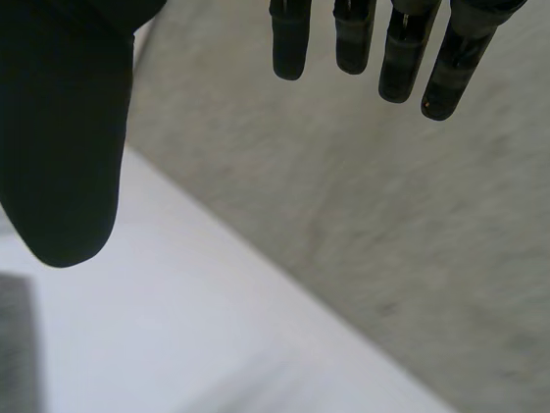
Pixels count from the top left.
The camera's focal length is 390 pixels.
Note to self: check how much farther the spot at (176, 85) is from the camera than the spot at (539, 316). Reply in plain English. Along the optical axis, the spot at (176, 85) lies beyond the spot at (539, 316) by 0.281 metres.
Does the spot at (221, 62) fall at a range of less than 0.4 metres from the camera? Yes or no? No
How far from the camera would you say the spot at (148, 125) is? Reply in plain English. The z-distance from the camera to the spot at (148, 125) is 0.890 metres.
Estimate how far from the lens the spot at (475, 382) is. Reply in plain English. The spot at (475, 382) has a depth from the camera of 0.612 metres.
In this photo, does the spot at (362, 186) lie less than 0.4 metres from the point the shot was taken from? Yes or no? No
